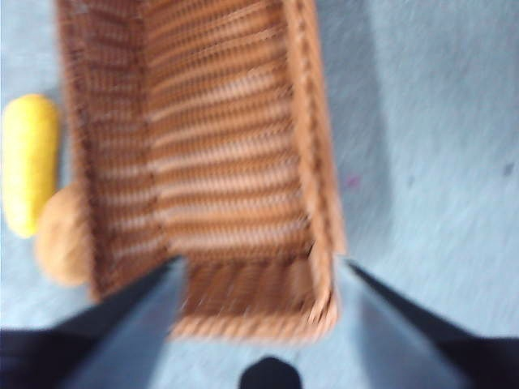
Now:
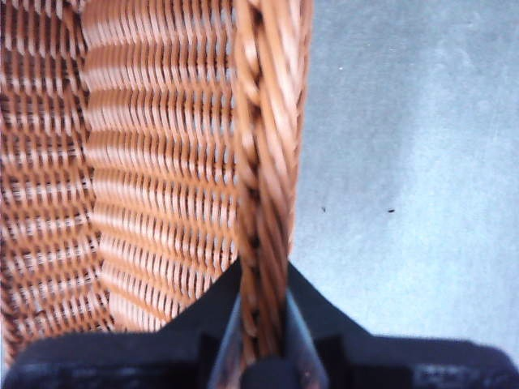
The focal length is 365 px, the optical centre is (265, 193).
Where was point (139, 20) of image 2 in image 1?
out of view
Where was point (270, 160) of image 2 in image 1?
moved
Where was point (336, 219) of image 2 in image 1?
[424, 194]
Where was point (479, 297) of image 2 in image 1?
out of view
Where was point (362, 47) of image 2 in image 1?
out of view
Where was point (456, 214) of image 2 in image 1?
out of view
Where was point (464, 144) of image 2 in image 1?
out of view
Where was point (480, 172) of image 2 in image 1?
out of view
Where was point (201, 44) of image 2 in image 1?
out of view
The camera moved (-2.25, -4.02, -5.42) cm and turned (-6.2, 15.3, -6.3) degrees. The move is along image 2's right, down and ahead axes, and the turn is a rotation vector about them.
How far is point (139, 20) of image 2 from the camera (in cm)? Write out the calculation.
Match in image 1: out of view, so can't triangulate
Estimated depth ~ 19.0 cm
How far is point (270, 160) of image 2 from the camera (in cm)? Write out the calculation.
Match in image 1: it moved, so can't triangulate
Estimated depth ~ 9.3 cm
